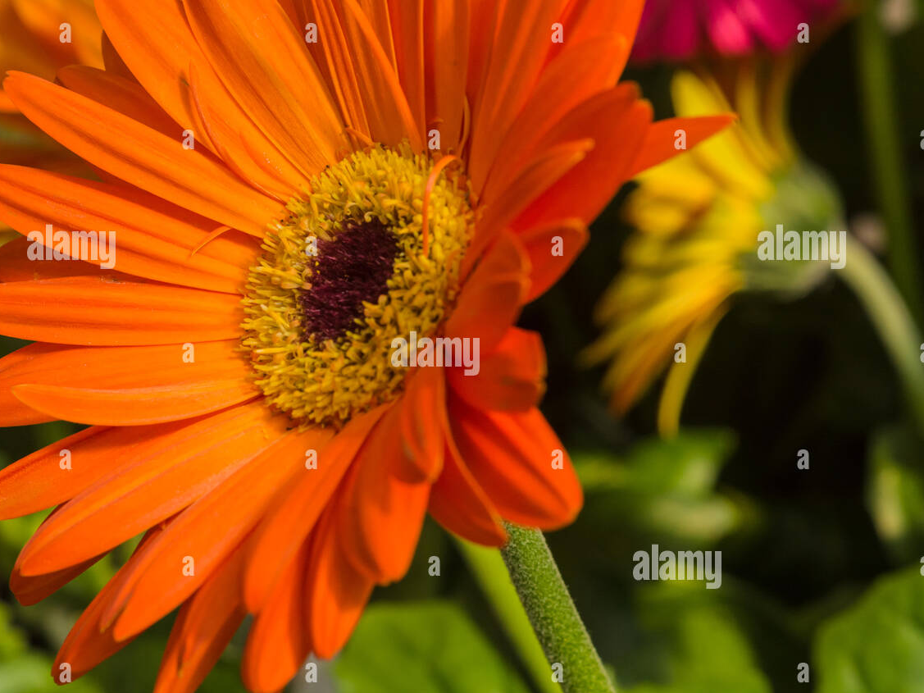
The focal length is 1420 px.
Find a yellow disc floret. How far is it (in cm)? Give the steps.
Location: (354, 283)
Opposite edges: (279, 408), (425, 157)
Apparent size = √((425 − 279)² + (408 − 157)²) = 290 px
Real size ≈ 3.4 cm
Depth = focal length × real size ÷ apparent size = 1420 × 3.4 ÷ 290 = 16.6 cm
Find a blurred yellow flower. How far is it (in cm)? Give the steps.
Location: (705, 234)
Opposite edges: (622, 410), (785, 57)
Apparent size = √((785 − 622)² + (410 − 57)²) = 389 px
Real size ≈ 5.8 cm
Depth = focal length × real size ÷ apparent size = 1420 × 5.8 ÷ 389 = 21.2 cm
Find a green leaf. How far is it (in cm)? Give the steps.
Location: (425, 663)
Opposite edges: (343, 652), (523, 681)
Apparent size = √((523 − 343)² + (681 − 652)²) = 182 px
Real size ≈ 2.6 cm
Depth = focal length × real size ÷ apparent size = 1420 × 2.6 ÷ 182 = 20.3 cm
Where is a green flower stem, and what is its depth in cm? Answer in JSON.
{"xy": [894, 334], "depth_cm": 21.1}
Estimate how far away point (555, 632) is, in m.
0.14
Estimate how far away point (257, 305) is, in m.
0.17
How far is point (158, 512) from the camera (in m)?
0.15
